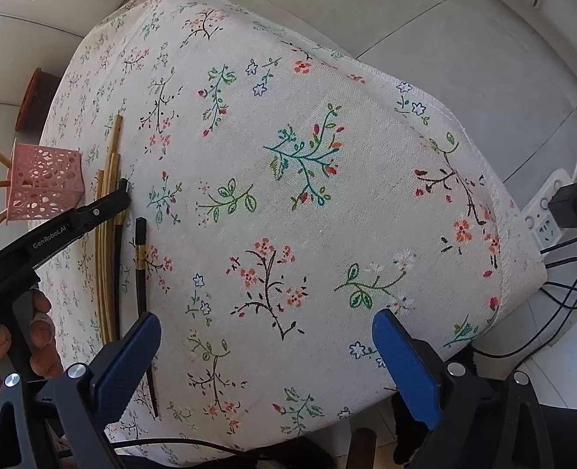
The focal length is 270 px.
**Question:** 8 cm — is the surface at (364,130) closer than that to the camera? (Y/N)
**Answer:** N

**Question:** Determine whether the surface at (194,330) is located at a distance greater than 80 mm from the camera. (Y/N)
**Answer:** Y

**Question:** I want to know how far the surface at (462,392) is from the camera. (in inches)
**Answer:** It's about 2.1 in away.

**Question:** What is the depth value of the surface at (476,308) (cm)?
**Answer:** About 10.0 cm.

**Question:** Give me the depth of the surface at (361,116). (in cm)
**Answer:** Maybe 12.1 cm.

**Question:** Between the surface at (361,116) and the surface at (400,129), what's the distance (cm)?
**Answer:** Roughly 2.1 cm.

